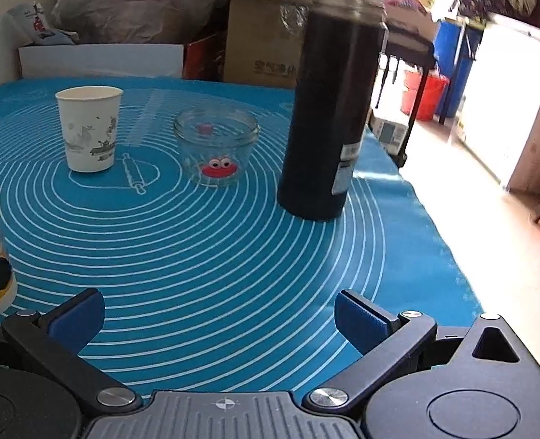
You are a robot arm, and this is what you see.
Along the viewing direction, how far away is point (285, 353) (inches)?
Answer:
8.4 in
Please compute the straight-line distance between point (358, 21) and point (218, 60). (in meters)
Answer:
0.549 m
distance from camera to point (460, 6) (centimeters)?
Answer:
165.6 cm
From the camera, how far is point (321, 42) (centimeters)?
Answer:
25.0 cm
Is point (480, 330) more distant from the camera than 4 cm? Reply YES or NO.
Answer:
YES
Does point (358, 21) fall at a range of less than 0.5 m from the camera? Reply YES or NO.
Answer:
YES
